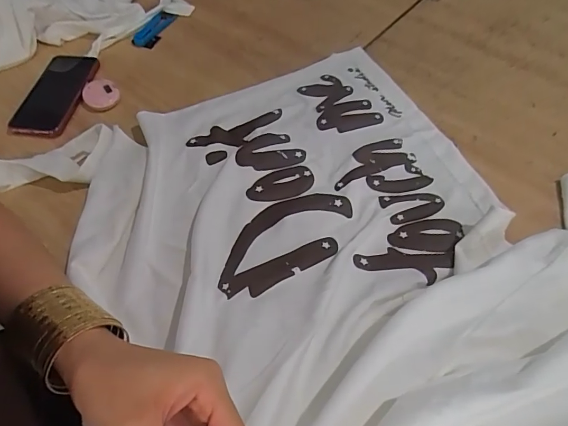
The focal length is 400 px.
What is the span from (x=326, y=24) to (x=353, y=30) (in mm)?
52

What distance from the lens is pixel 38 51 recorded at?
2.155 feet

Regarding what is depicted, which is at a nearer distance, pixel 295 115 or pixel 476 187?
pixel 476 187

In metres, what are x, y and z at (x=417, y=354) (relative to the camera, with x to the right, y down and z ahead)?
(0.109, 0.116, 0.334)

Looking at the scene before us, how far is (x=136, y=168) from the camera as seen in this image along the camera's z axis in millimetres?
499

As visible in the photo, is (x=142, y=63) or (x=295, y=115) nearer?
(x=295, y=115)

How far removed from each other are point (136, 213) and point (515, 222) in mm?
436

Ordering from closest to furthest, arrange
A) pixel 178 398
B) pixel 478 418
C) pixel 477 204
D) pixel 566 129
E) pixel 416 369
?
pixel 178 398 < pixel 478 418 < pixel 416 369 < pixel 477 204 < pixel 566 129

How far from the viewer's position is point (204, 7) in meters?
0.72

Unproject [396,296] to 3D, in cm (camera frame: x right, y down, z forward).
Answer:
(11.0, 8.2, 39.8)

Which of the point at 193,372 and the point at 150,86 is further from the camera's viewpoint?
the point at 150,86

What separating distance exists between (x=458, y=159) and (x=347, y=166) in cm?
14.0

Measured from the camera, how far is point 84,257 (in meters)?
0.43

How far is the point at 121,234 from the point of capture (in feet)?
1.50

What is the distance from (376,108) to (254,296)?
325 millimetres

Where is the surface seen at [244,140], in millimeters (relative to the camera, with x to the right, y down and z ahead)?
(-53, -97, 537)

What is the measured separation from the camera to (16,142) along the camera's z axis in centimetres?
54.6

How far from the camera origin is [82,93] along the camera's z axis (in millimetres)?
581

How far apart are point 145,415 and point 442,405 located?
19.2cm

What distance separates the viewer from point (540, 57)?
626 millimetres

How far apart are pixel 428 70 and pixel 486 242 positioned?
0.983 feet

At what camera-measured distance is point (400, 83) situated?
1.988ft

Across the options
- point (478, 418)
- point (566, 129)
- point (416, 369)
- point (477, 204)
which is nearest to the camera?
point (478, 418)
